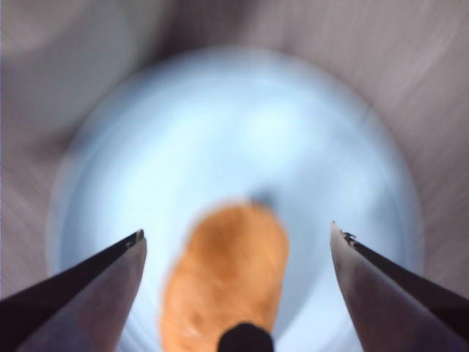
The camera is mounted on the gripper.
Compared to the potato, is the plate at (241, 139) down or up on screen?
up

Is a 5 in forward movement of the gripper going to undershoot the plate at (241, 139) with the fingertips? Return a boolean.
false

